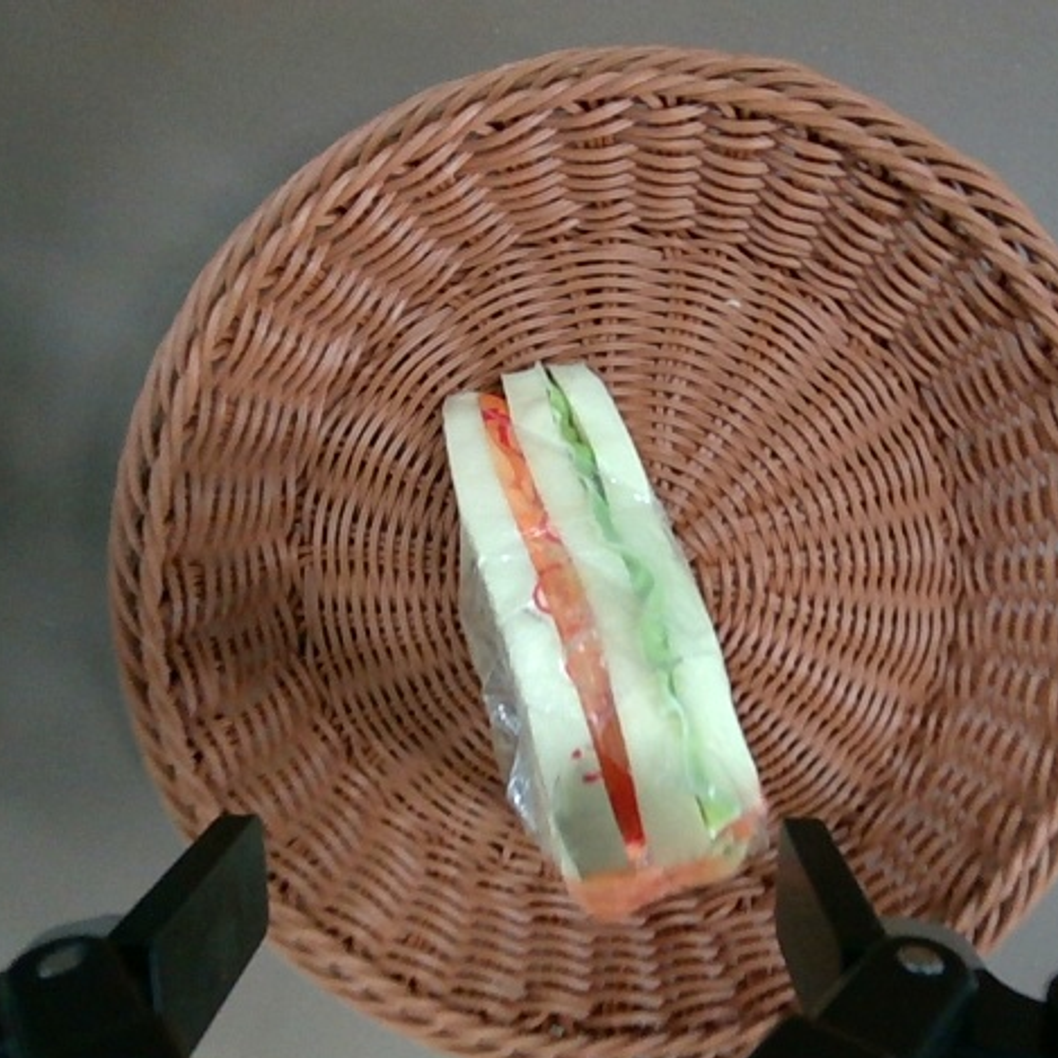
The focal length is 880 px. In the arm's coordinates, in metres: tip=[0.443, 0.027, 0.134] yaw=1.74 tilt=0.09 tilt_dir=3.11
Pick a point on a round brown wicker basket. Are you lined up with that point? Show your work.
Round brown wicker basket: at (926, 450)
Spot straight below the gripper: (533, 791)
Error right in the image ~ 0.122 m
Error up in the image ~ 0.074 m
Image right, in the arm's axes = (cos(yaw), sin(yaw)) = (cos(1.74), sin(1.74)) = (-0.168, 0.986)
Image up, in the arm's axes = (-sin(yaw), cos(yaw)) = (-0.986, -0.168)
Move = error right * image right + error up * image up = 0.122 * (-0.168, 0.986) + 0.074 * (-0.986, -0.168) = (-0.093, 0.108) m
Goal = tip + move = (0.443, 0.027) + (-0.093, 0.108) = (0.350, 0.135) m
Distance to move = sqrt((-0.093)**2 + 0.108**2) = 0.143 m
Lined up (within 0.02 m)? 0.143 >= 0.02, so no
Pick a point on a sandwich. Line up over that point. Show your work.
Sandwich: at (587, 657)
Spot straight below the gripper: (533, 791)
Error right in the image ~ 0.012 m
Error up in the image ~ 0.025 m
Image right, in the arm's axes = (cos(yaw), sin(yaw)) = (cos(1.74), sin(1.74)) = (-0.168, 0.986)
Image up, in the arm's axes = (-sin(yaw), cos(yaw)) = (-0.986, -0.168)
Move = error right * image right + error up * image up = 0.012 * (-0.168, 0.986) + 0.025 * (-0.986, -0.168) = (-0.027, 0.008) m
Goal = tip + move = (0.443, 0.027) + (-0.027, 0.008) = (0.416, 0.035) m
Distance to move = sqrt((-0.027)**2 + 0.008**2) = 0.028 m
Lined up before moving (within 0.02 m)? 0.028 >= 0.02, so no
